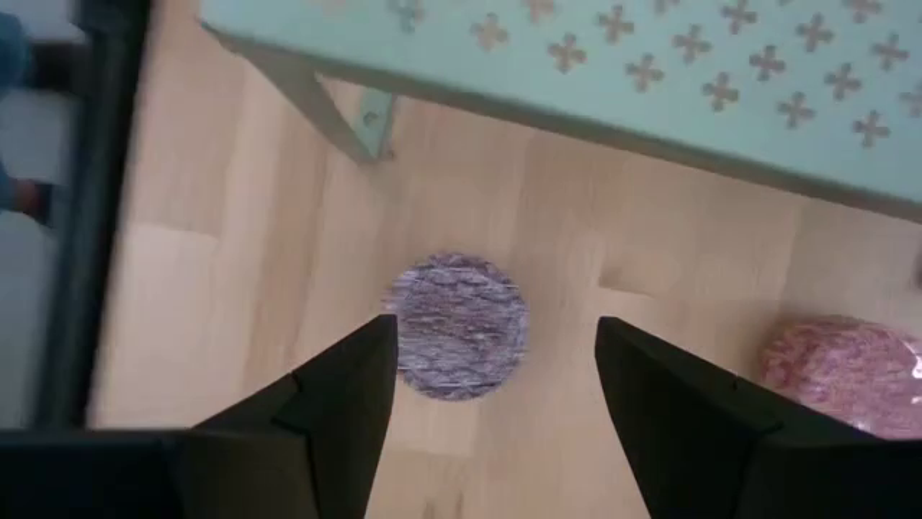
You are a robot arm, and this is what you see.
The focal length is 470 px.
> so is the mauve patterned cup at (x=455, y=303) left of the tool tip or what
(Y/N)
Y
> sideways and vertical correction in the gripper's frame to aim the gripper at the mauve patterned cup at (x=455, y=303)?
1.2 centimetres to the left, then 2.7 centimetres down
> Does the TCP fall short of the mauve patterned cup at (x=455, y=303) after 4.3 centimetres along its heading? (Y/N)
Y
